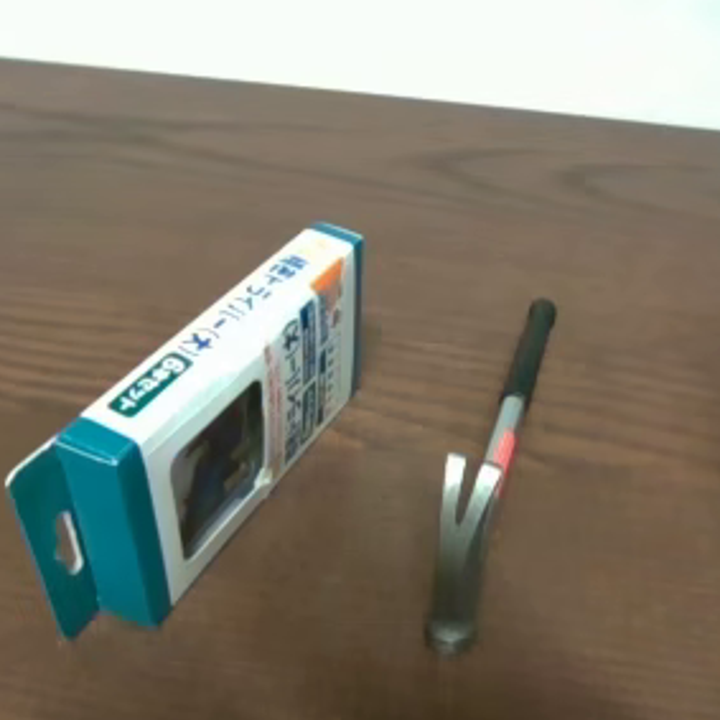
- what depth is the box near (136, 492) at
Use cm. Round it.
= 22
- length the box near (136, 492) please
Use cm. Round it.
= 15
